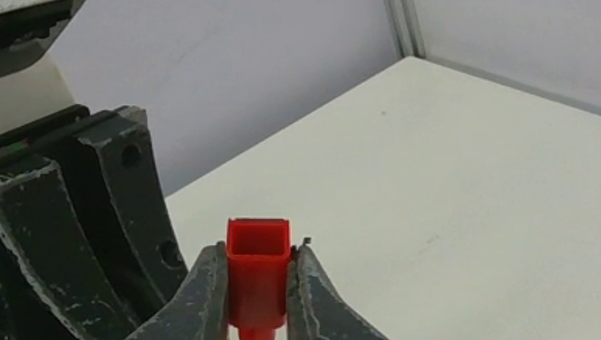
Point (440, 233) has a depth from the camera of 64 cm.
Of point (278, 121) and point (395, 230), the one with the larger depth is point (278, 121).
Between point (5, 180) and point (427, 326), the lens is nearest to point (5, 180).
